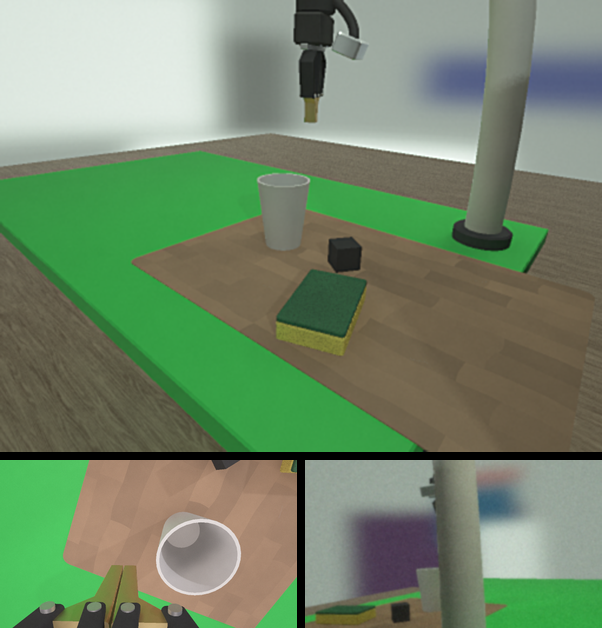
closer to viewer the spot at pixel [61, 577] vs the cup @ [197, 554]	The cup @ [197, 554]
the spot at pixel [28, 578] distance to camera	310 mm
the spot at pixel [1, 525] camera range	281 mm
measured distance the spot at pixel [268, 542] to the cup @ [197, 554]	112 mm
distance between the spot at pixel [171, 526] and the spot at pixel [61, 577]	217 mm
